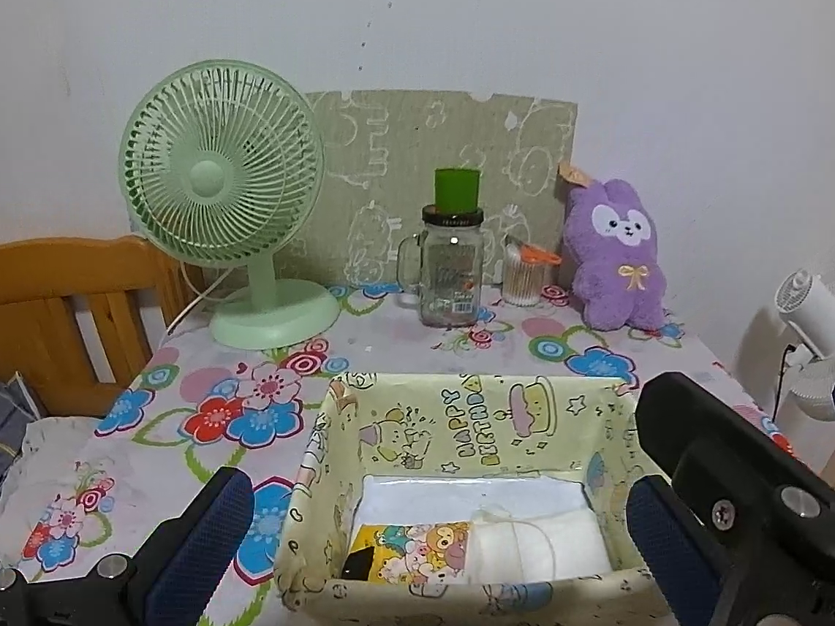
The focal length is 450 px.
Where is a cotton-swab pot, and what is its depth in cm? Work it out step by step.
Pixel: (525, 275)
Endpoints: (503, 268), (548, 284)
Apparent size = √((548 - 503)² + (284 - 268)²) = 48 px
Physical size ≈ 6.6 cm
Depth = focal length · physical size / apparent size = 450 · 6.6 / 48 = 61.9 cm
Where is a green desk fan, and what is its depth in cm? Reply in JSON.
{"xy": [229, 199], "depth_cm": 36.9}
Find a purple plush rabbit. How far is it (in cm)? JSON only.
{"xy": [620, 257], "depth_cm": 53.5}
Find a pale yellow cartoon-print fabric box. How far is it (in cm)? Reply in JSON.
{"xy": [470, 615], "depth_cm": 15.8}
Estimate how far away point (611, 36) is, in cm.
49.5
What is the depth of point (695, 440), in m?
0.072
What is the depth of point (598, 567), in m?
0.229
